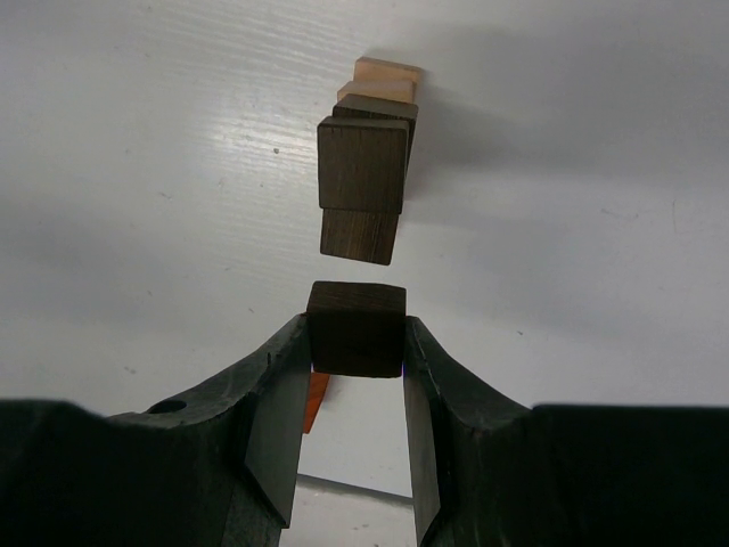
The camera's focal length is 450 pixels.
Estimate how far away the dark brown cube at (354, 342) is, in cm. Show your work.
True span ≈ 3.1 cm
Edge pixels: (353, 377), (357, 283)
Span in the image = √((357 − 353)² + (377 − 283)²) = 94 px
Distance = focal length × true span / span in the image = 450 × 3.1 / 94 = 14.8 cm
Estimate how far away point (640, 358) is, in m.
0.28
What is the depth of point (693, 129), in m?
0.21
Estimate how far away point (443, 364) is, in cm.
10.0
